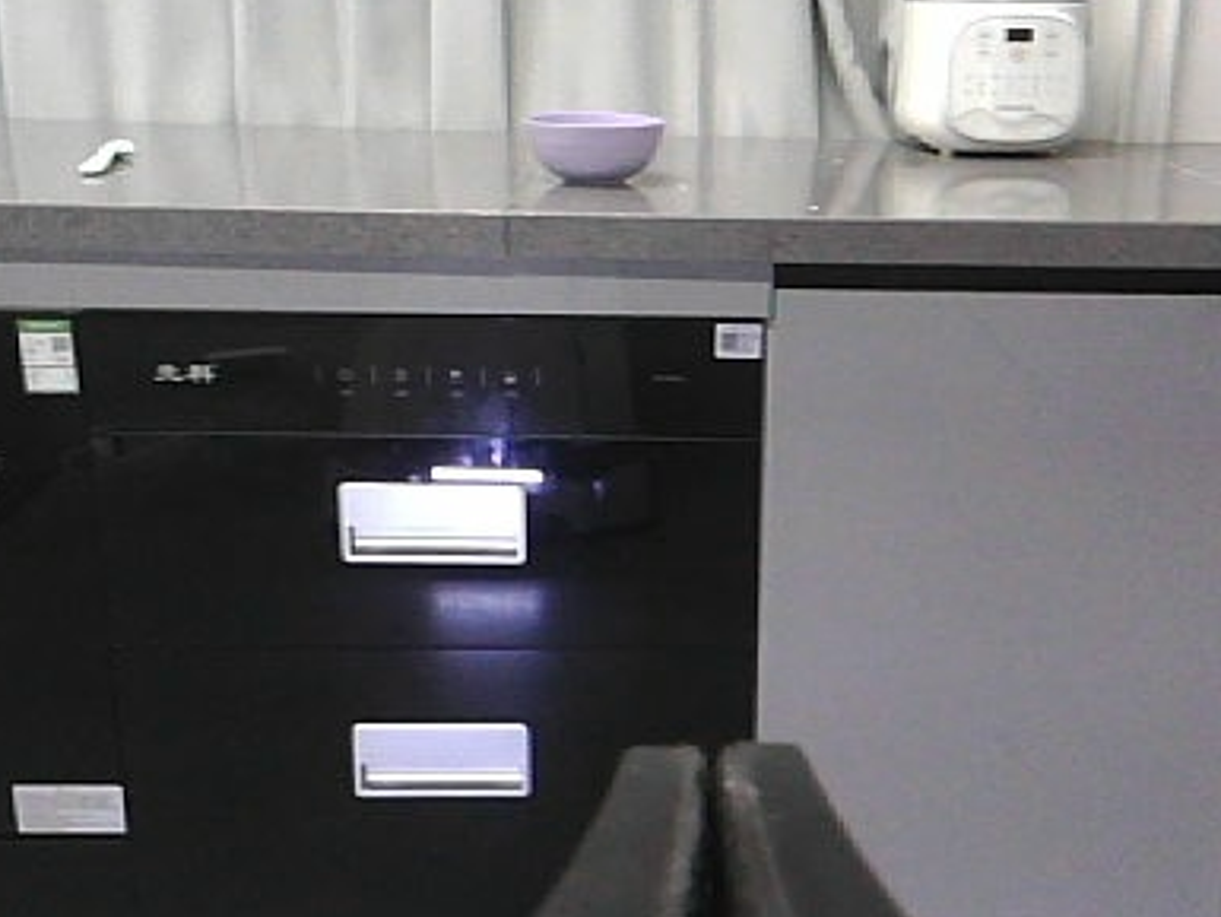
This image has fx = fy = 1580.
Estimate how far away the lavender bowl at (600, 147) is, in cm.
146.2
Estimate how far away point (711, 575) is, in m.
1.454
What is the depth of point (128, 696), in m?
1.473
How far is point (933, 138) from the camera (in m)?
1.778
